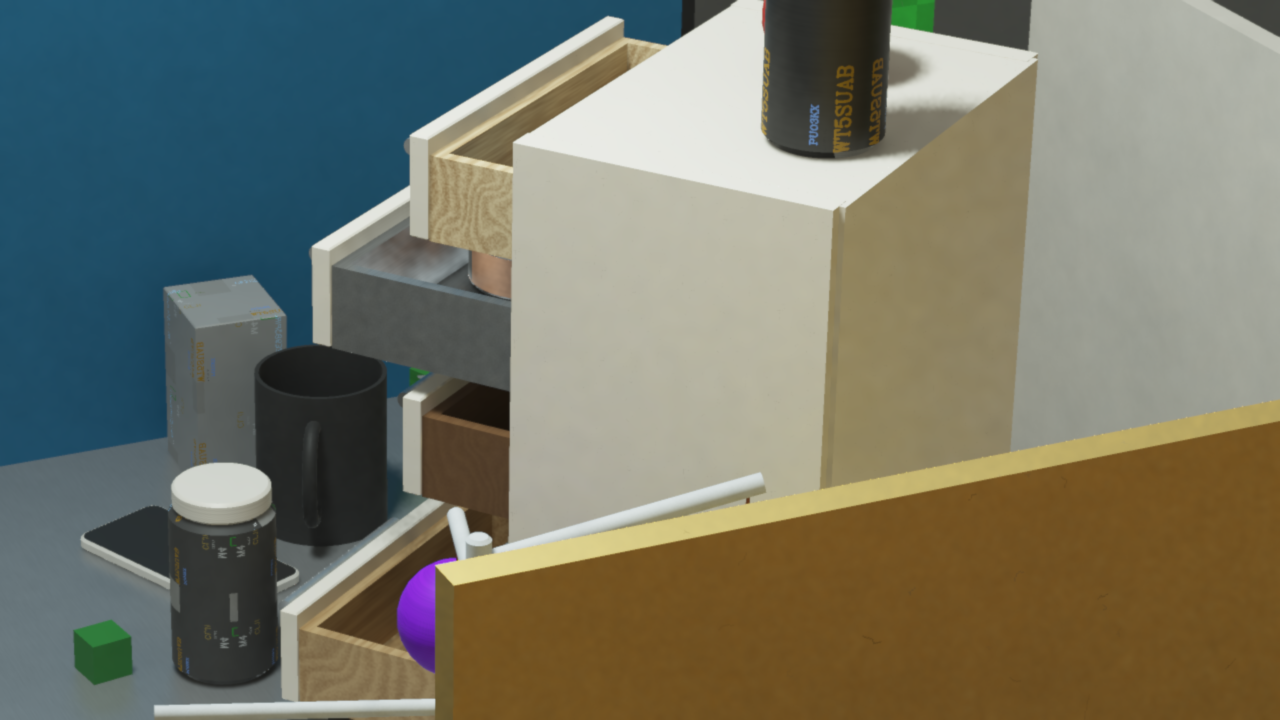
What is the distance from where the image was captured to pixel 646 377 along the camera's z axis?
2157 millimetres

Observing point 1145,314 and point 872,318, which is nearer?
point 872,318

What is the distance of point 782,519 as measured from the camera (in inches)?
65.86

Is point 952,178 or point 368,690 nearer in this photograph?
point 952,178

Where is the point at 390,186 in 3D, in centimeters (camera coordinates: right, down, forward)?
(-18.2, -12.7, 279.4)

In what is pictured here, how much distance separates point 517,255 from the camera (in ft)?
7.114

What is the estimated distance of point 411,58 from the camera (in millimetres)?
2761

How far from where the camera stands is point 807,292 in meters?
2.087

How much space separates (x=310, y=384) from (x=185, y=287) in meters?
0.119

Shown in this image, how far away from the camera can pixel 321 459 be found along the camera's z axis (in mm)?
2612

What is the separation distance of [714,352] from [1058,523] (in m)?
0.422

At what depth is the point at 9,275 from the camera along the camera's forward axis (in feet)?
8.812

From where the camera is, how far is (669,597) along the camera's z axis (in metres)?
1.661

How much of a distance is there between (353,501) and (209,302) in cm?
18.4

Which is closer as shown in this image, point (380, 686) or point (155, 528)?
point (380, 686)

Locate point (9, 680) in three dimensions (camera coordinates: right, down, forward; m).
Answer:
(-0.405, 0.206, 2.456)

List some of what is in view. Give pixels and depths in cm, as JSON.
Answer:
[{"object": "block", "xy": [103, 652], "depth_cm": 244.8}, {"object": "box", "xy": [216, 367], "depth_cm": 267.2}]

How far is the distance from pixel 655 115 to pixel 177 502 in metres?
0.442
